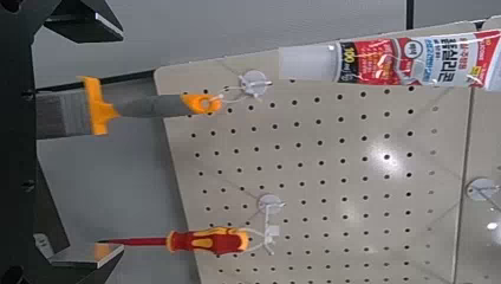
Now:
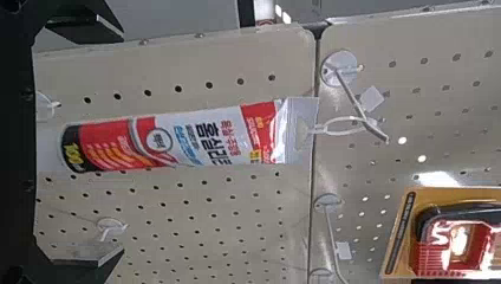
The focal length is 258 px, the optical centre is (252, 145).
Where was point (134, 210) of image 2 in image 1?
[295, 186]
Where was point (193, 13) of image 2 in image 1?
[372, 21]
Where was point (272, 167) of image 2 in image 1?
[428, 143]
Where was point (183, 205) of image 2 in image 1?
[341, 183]
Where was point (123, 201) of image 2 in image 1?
[288, 177]
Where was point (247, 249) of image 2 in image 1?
[391, 243]
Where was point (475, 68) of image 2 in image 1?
out of view
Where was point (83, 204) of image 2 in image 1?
[254, 178]
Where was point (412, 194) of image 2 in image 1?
out of view
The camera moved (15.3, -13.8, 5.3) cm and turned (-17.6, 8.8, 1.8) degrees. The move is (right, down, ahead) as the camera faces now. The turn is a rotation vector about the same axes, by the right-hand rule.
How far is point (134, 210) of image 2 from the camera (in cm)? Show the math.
Same point in image 1: (295, 186)
Lens distortion: small
Without the rotation = (295, 186) rotated by (17.6, -8.8, -1.8) degrees = (255, 105)
Shift in x = 255 - 134 = 121 px
Pixels from centre = 255 - 252 = 3 px
Depth = (focal length * move right - pixels from centre * move ahead) / shift = (258 * 15.3 - 3 * 5.3) / 121 = (3947.4 - 15.9) / 121 = 3931.5 / 121 = 32.5 cm
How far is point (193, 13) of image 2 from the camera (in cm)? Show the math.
Same point in image 1: (372, 21)
Lens distortion: small
Without the rotation = (372, 21) rotated by (17.6, -8.8, -1.8) degrees = (342, -89)
Shift in x = 342 - 193 = 149 px
Pixels from centre = 342 - 252 = 90 px
Depth = (focal length * move right - pixels from centre * move ahead) / shift = (258 * 15.3 - 90 * 5.3) / 149 = (3947.4 - 477) / 149 = 3470.4 / 149 = 23.3 cm
